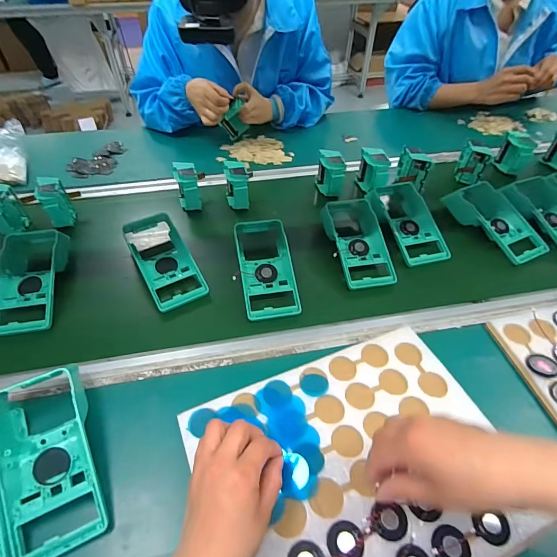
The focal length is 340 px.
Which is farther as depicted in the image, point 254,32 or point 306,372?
point 254,32

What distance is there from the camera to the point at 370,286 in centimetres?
54.8

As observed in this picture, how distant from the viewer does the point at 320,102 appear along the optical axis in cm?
99.5

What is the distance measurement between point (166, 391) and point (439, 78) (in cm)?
115.0

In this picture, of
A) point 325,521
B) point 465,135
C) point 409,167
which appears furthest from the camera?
point 465,135

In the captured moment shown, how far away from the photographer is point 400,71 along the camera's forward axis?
1080 millimetres

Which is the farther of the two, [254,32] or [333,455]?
[254,32]

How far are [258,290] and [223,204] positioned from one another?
265mm

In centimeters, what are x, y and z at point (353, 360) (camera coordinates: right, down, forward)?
(9.7, 10.7, 43.9)

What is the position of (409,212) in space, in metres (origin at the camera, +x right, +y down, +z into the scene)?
(0.256, -0.128, 0.688)

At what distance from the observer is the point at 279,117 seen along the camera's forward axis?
943 mm

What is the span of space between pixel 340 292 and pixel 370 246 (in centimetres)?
11.7

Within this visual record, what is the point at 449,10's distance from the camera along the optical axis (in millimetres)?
975

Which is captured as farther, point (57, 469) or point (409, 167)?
point (409, 167)

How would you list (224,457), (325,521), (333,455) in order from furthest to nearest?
1. (333,455)
2. (325,521)
3. (224,457)

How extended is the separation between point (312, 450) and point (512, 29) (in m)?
1.26

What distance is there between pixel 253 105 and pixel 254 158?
0.13m

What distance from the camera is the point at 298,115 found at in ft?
3.09

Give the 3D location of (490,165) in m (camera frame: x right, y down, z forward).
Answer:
(0.514, -0.272, 0.860)

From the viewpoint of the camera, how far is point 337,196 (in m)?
0.73

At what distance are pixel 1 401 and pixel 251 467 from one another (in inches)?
12.08

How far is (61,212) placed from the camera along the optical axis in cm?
62.6

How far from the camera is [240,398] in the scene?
0.40 m
